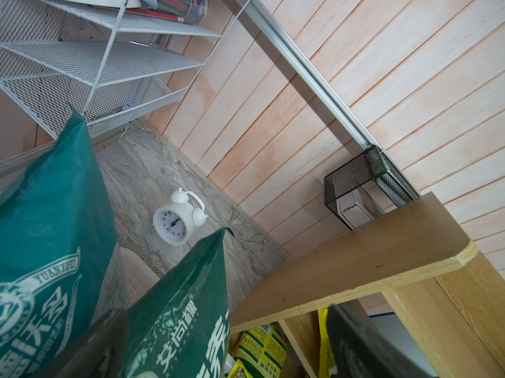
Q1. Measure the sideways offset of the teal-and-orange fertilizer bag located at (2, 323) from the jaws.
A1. left by 0.084 meters

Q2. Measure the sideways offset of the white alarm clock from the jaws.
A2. left by 0.097 meters

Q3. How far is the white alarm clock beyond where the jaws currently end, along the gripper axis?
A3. 0.293 meters

